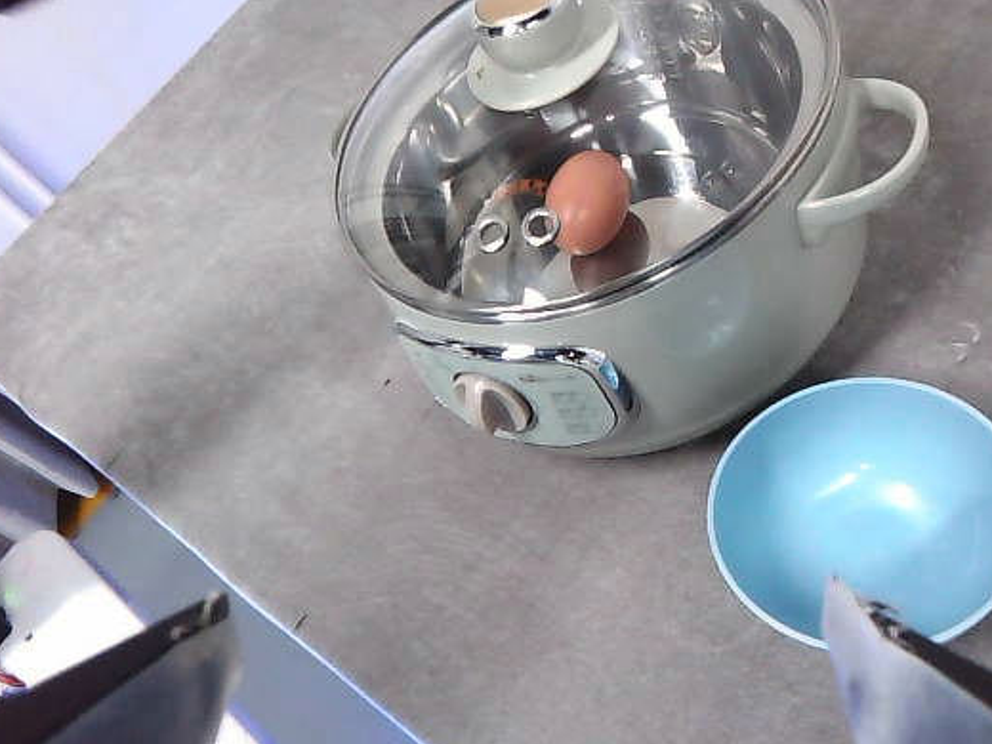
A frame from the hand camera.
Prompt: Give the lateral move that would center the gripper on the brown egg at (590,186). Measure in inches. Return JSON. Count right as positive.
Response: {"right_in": 1.0}

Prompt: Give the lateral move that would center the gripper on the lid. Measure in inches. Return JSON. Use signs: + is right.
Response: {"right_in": 0.3}

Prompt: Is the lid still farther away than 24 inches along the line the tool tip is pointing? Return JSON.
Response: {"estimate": false}

